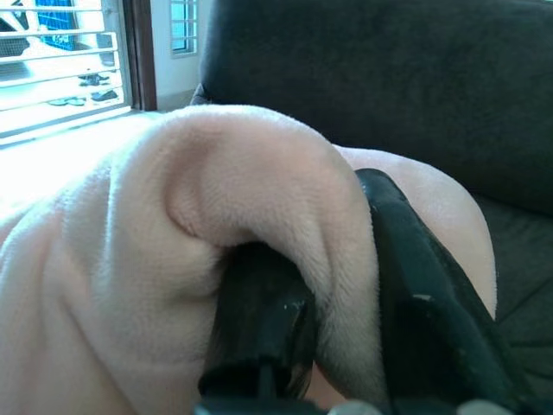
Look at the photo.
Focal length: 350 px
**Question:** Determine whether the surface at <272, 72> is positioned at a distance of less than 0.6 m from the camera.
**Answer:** yes

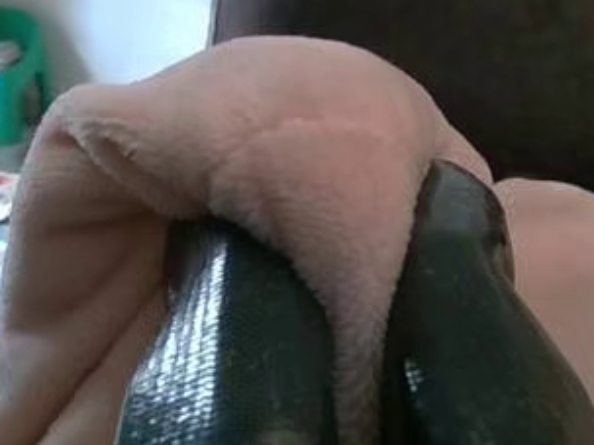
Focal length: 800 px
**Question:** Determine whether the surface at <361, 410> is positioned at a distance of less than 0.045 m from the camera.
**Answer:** no

